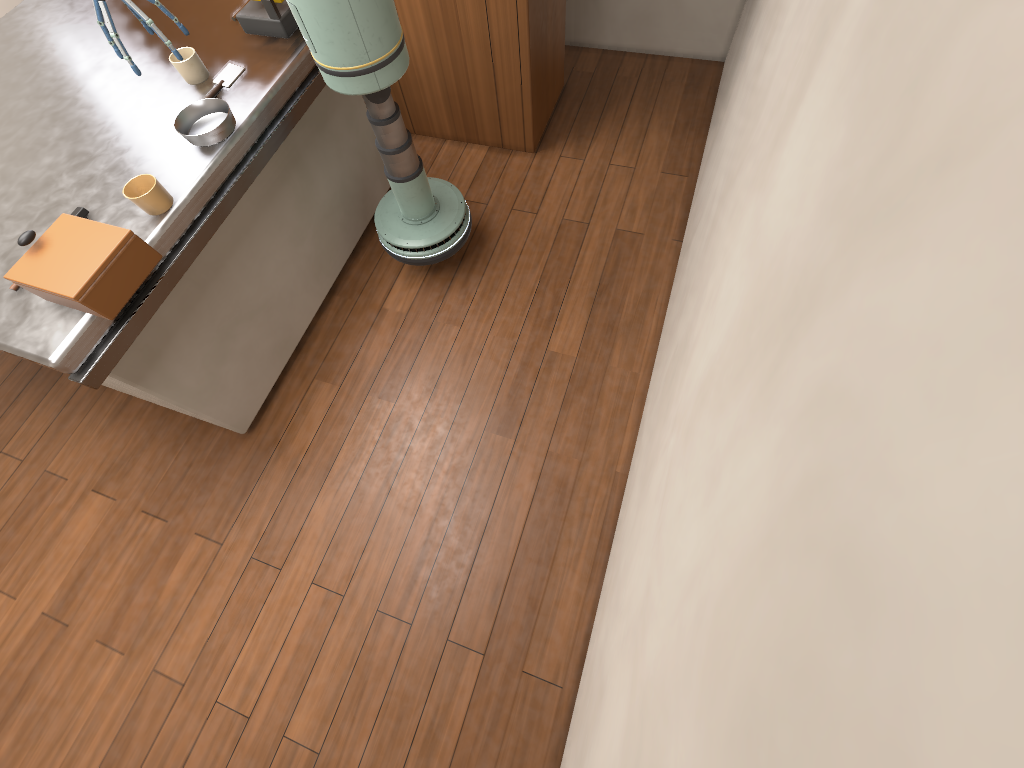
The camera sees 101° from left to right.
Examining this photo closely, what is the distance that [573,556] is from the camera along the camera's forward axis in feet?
5.138

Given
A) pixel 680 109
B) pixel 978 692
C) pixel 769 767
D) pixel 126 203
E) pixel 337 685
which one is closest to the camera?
pixel 978 692

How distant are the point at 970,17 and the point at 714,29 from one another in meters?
2.914

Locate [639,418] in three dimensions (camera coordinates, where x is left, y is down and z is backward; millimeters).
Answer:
(-526, 142, -1752)

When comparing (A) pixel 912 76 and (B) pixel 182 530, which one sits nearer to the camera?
(A) pixel 912 76

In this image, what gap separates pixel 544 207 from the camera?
7.389 ft

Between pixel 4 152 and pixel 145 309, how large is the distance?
2.949ft

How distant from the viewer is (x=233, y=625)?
1.571 metres

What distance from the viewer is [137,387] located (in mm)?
1353

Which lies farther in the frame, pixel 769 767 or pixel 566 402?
pixel 566 402

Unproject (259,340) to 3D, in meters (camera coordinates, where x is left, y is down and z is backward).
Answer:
(1.047, -0.180, -1.761)

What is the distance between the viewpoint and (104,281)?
1.068 m

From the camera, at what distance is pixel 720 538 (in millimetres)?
533

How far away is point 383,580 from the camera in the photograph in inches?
62.54

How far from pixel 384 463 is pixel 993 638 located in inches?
69.34

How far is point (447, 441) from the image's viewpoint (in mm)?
1783

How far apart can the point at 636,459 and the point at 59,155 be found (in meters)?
2.222

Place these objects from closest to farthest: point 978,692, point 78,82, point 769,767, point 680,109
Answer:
point 978,692 → point 769,767 → point 78,82 → point 680,109

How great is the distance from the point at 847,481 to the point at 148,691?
7.216 feet

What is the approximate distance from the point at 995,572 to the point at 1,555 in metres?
2.866

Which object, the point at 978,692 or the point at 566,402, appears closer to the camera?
the point at 978,692

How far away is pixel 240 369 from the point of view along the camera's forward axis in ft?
5.604

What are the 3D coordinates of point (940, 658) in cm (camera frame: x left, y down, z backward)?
(-20.9, 13.4, -20.7)
